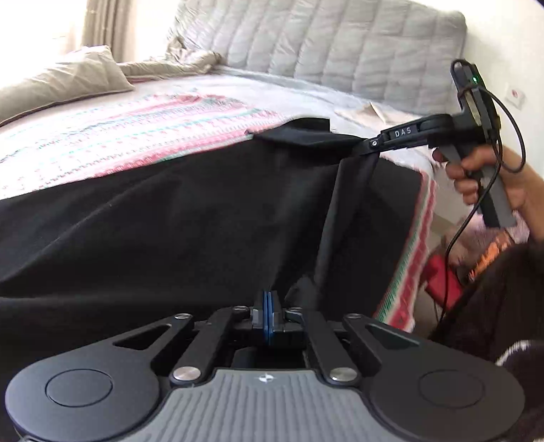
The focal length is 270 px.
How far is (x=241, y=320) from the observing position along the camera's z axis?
10.3cm

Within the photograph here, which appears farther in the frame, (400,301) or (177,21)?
(177,21)

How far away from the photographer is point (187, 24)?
1257mm

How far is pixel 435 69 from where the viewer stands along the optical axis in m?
0.751

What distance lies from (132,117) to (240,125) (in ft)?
0.736

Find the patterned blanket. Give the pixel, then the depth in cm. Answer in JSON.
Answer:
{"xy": [107, 138], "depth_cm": 34.7}

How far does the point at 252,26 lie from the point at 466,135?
50.46 inches

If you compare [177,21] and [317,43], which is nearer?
[317,43]

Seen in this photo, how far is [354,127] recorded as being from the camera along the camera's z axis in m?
0.685

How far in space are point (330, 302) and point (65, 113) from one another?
0.715 metres

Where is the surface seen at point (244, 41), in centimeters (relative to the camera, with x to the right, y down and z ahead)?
(-13.1, -90.8, 111.5)

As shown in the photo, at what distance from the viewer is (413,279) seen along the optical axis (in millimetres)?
195

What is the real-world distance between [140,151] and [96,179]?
0.312ft

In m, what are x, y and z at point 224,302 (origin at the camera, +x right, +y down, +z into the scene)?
(-0.029, 0.049, 0.154)

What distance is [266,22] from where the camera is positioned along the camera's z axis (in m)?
1.039

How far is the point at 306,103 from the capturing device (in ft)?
2.796

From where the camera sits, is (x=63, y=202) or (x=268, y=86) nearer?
(x=63, y=202)

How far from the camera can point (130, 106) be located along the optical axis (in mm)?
540
